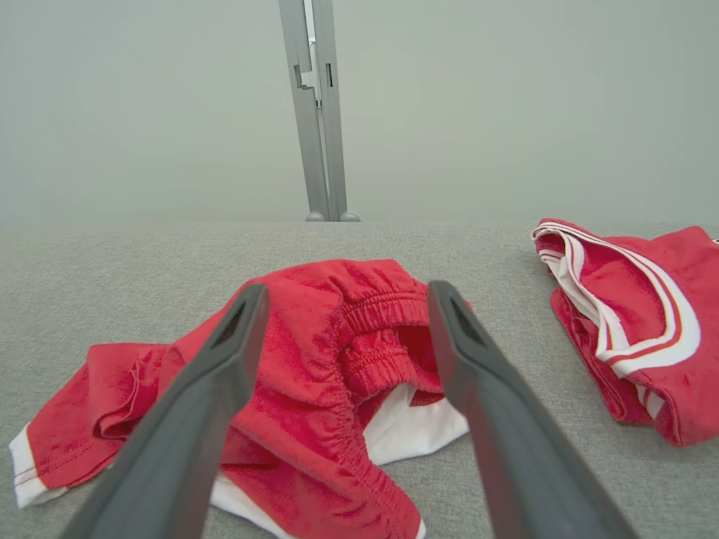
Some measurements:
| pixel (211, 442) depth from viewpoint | 7.0 centimeters |
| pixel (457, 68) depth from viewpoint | 61.1 centimeters |
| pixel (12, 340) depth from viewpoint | 29.8 centimeters |
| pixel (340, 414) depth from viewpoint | 16.8 centimeters |
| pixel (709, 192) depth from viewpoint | 67.1 centimeters |
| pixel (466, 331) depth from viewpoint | 9.4 centimeters |
